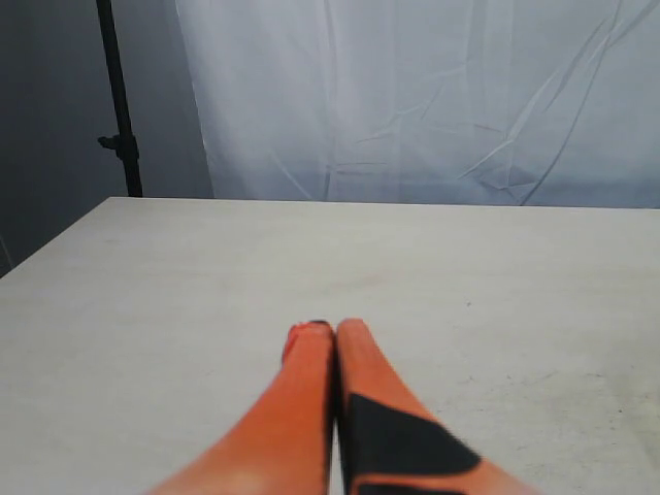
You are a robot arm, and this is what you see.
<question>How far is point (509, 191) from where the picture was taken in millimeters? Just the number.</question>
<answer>744</answer>
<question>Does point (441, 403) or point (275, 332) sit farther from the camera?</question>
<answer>point (275, 332)</answer>
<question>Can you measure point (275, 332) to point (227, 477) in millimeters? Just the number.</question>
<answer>391</answer>
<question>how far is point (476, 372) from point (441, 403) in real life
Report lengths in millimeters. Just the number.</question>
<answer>45</answer>
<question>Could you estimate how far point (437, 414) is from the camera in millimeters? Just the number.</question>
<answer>361</answer>
